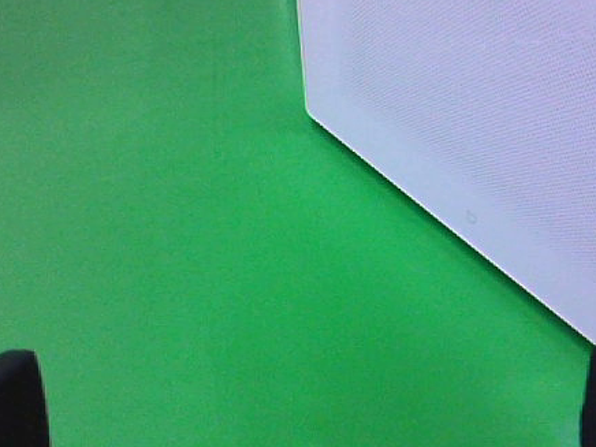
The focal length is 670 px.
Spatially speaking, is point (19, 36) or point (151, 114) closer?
point (151, 114)

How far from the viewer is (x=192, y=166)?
0.550 metres

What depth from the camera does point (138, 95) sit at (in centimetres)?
62.0

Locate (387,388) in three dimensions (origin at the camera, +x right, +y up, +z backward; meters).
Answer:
(0.053, -0.098, -0.399)

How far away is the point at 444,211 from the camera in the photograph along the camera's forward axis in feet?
1.529

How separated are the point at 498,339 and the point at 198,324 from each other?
0.625ft

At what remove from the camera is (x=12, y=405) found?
109 millimetres

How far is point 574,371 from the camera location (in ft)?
1.302

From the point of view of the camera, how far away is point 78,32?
701 mm

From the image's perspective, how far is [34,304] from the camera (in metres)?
0.466

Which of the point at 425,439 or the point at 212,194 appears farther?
the point at 212,194

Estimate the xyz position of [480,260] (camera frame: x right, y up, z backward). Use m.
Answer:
(0.125, -0.025, -0.459)

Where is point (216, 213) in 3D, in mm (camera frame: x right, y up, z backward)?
(-61, 7, -510)

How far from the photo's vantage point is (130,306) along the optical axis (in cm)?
45.7

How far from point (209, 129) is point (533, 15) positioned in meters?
0.321

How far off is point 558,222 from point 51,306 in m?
0.329

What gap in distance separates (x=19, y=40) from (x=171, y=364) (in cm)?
43.9

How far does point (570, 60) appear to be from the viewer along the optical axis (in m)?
0.313

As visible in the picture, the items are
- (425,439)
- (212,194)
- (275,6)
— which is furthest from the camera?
(275,6)

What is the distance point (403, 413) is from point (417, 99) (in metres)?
0.194

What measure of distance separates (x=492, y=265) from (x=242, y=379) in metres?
0.183

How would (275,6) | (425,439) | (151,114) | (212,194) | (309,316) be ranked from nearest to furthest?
(425,439) → (309,316) → (212,194) → (151,114) → (275,6)
